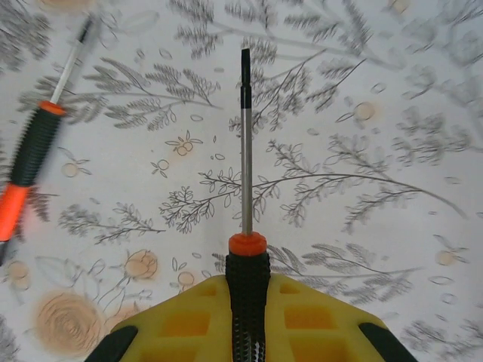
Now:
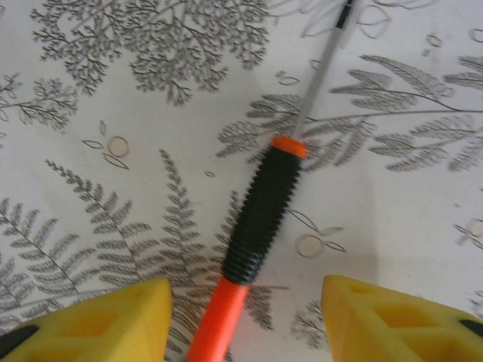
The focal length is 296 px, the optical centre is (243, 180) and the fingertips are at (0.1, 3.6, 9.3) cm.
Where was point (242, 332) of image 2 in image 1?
[31, 222]
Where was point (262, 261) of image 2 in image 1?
[33, 174]
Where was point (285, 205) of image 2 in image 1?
[50, 143]
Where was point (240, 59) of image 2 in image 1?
[31, 52]
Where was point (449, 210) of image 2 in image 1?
[148, 153]
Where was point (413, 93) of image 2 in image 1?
[129, 83]
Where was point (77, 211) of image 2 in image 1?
out of view
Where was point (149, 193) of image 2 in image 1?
out of view
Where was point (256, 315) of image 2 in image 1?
[39, 212]
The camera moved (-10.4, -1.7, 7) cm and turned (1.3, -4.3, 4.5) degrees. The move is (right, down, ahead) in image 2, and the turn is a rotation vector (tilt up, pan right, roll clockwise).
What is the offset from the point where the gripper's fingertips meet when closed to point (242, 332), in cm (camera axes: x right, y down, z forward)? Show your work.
In image 1: (31, 222)
Lens distortion: small
Without the rotation = (31, 222) rotated by (-1.3, 4.3, -4.5) degrees = (66, 242)
Shift in x = 66 − 242 = -176 px
Pixels from centre = 66 − 243 = -177 px
Depth = (focal length × move right − pixels from centre × move ahead) / shift = (296 × (-10.4) − (-177) × 7) / (-176) = (-3078.4 − (-1239)) / (-176) = -1839.4 / (-176) = 10.5 cm
Right of the camera = (x − centre x) × depth / focal length = (242 − 243) × 10.5 / 296 = 0.0 cm
Down from the camera = (y − centre y) × depth / focal length = (332 − 180) × 10.5 / 296 = 5.4 cm
Offset = (right, down, depth) − fingertips = (0.0, 5.4, 10.5) − (0.1, 3.6, 9.3) = (-0.1, 1.8, 1.2) cm
Would the fingertips close on that exact spot? no
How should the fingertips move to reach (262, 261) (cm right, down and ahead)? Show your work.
In image 1: (33, 174)
Lens distortion: small
Without the rotation = (33, 174) rotated by (-1.3, 4.3, -4.5) degrees = (65, 196)
Shift in x = 65 − 262 = -197 px
Pixels from centre = 65 − 243 = -178 px
Depth = (focal length × move right − pixels from centre × move ahead) / shift = (296 × (-10.4) − (-178) × 7) / (-197) = (-3078.4 − (-1246)) / (-197) = -1832.4 / (-197) = 9.3 cm
Right of the camera = (x − centre x) × depth / focal length = (262 − 243) × 9.3 / 296 = 0.6 cm
Down from the camera = (y − centre y) × depth / focal length = (261 − 180) × 9.3 / 296 = 2.5 cm
Offset = (right, down, depth) − fingertips = (0.6, 2.5, 9.3) − (0.1, 3.6, 9.3) = (0.5, -1.1, 0.0) cm
Would the fingertips close on that exact spot? yes
